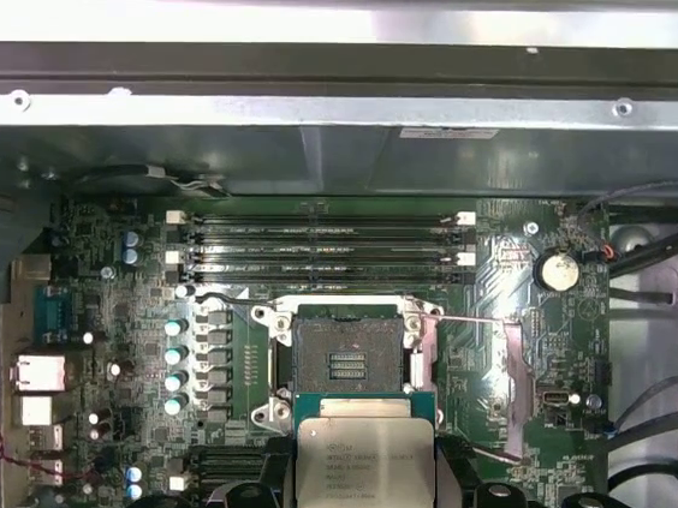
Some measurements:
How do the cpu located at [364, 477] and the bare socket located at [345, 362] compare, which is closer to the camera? The cpu.
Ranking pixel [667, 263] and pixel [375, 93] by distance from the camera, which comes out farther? Pixel [667, 263].
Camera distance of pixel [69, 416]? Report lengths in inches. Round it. About 9 inches.
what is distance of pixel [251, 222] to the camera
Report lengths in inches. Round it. About 10 inches.
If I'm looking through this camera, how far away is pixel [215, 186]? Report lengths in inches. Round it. About 10 inches.
